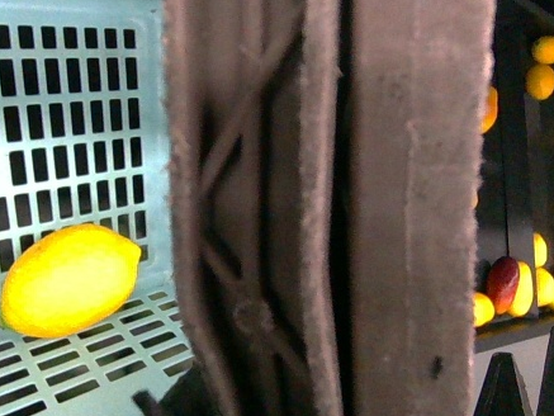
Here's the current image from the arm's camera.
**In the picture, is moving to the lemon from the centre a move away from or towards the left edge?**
towards

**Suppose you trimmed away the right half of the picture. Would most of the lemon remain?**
yes

